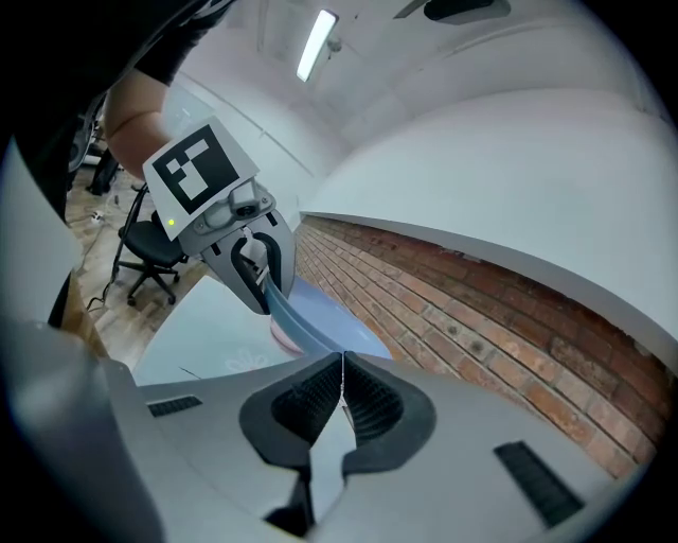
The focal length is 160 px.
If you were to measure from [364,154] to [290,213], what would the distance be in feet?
6.05

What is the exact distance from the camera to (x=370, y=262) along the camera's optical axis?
0.88 meters

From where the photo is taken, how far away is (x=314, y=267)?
137.5cm

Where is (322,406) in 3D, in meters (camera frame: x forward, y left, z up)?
(0.082, 0.011, -0.084)

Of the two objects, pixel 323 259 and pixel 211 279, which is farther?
pixel 323 259

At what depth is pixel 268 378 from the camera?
0.07 meters

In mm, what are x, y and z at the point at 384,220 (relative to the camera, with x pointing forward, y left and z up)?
(741, -209, 250)

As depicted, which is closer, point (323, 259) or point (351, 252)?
point (351, 252)

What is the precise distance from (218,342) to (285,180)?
3273mm

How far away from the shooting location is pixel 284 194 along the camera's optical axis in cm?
293.2

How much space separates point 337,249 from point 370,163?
986 mm

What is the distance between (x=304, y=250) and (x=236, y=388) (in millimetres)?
1860

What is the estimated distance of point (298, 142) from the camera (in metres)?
2.66

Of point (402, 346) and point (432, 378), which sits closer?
point (432, 378)

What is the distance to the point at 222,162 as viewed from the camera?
0.10m

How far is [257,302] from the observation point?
0.559 ft

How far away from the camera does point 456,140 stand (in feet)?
2.05
